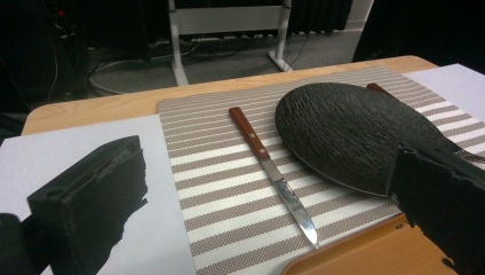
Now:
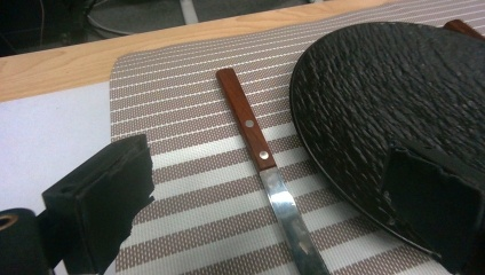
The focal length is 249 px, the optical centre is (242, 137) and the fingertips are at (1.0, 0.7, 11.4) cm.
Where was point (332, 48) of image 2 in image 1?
[298, 96]
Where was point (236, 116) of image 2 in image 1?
[243, 132]
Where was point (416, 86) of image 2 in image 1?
[349, 118]
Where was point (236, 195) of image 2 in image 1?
[246, 173]
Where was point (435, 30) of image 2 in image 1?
[358, 87]
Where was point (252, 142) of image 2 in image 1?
[254, 144]
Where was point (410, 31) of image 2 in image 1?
[344, 88]
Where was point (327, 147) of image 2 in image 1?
[299, 146]
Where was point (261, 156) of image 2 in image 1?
[261, 151]
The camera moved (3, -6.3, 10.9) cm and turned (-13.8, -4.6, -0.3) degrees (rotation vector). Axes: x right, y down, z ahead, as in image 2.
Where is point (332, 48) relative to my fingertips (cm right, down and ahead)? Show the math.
Same point in image 1: (298, 96)
Lens distortion: small
Without the rotation = (298, 96) rotated by (13.8, 4.6, 0.3) degrees = (325, 29)
Parallax in y = 29 - 48 = -19 px
Pixels from centre = 29 - 137 = -108 px
Depth = (focal length * move down - pixels from centre * move ahead) / parallax = (249 * (-6.3) - (-108) * 10.9) / (-19) = (-1568.7 - (-1177.2)) / (-19) = -391.5 / (-19) = 20.6 cm
Right of the camera = (x - centre x) * depth / focal length = (332 - 242) * 20.6 / 249 = 7.4 cm
Down from the camera = (y - centre y) * depth / focal length = (48 - 137) * 20.6 / 249 = -7.4 cm
From the fingertips = (right, down, depth) - fingertips = (7.4, -7.4, 20.6) - (1.0, 0.7, 11.4) = (6.4, -8.1, 9.2) cm
Between the fingers? no
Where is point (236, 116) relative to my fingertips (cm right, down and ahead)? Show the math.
Same point in image 1: (243, 132)
Lens distortion: small
Without the rotation = (243, 132) rotated by (13.8, 4.6, 0.3) degrees = (264, 70)
Parallax in y = 70 - 116 = -46 px
Pixels from centre = 70 - 137 = -67 px
Depth = (focal length * move down - pixels from centre * move ahead) / parallax = (249 * (-6.3) - (-67) * 10.9) / (-46) = (-1568.7 - (-730.3)) / (-46) = -838.4 / (-46) = 18.2 cm
Right of the camera = (x - centre x) * depth / focal length = (236 - 242) * 18.2 / 249 = -0.4 cm
Down from the camera = (y - centre y) * depth / focal length = (116 - 137) * 18.2 / 249 = -1.5 cm
From the fingertips = (right, down, depth) - fingertips = (-0.4, -1.5, 18.2) - (1.0, 0.7, 11.4) = (-1.4, -2.2, 6.8) cm
Between the fingers? no
